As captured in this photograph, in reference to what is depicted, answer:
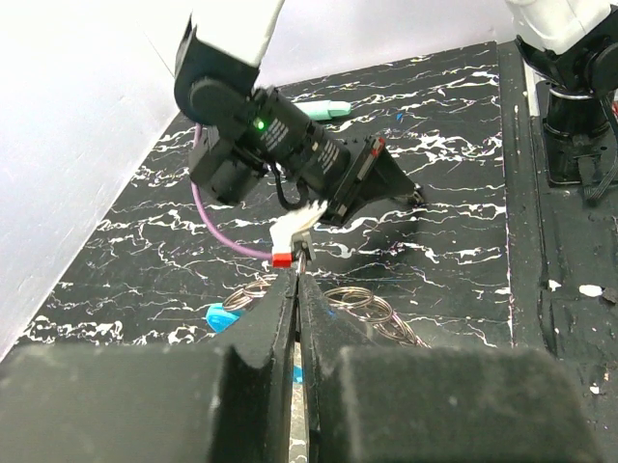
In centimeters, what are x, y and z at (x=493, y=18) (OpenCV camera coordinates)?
(32.9, -37.1, 64.1)

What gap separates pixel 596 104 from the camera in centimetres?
40.9

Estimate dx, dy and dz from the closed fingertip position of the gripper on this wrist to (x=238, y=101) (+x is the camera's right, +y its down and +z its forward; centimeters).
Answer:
(-5.0, -12.8, 16.2)

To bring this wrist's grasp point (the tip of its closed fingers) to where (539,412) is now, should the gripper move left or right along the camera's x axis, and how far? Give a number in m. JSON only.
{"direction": "right", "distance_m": 0.021}

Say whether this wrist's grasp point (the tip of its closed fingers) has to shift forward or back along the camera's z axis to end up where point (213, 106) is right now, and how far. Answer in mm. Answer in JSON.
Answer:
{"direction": "forward", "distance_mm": 160}

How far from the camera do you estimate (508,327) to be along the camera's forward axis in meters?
0.347

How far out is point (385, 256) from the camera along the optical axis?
44.6 cm

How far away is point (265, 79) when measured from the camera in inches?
33.36

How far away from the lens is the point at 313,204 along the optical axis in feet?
1.287

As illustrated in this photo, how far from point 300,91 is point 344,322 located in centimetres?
74.6

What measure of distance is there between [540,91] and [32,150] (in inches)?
31.57

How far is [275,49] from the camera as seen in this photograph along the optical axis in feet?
2.578

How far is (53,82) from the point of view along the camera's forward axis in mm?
671

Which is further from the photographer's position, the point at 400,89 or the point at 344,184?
the point at 400,89

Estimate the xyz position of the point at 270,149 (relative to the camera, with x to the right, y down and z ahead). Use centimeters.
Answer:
(-2.9, -8.0, 35.4)

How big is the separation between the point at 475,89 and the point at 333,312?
0.593 metres

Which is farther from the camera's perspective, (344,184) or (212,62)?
(344,184)

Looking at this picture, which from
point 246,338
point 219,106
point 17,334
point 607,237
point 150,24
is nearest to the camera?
point 246,338

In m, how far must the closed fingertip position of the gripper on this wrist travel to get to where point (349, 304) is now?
0.279

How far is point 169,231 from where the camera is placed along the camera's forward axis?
63.7 cm

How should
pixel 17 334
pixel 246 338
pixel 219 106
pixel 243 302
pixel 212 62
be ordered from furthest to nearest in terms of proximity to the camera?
pixel 17 334 → pixel 243 302 → pixel 219 106 → pixel 212 62 → pixel 246 338

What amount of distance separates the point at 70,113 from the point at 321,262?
57.1cm

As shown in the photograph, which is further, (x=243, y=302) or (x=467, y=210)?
(x=243, y=302)

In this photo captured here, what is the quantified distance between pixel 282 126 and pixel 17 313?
1.878ft

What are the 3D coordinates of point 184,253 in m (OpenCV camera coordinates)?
(-0.181, 0.029, 0.584)

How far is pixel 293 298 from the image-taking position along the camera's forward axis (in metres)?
0.120

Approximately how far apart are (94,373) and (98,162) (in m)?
0.830
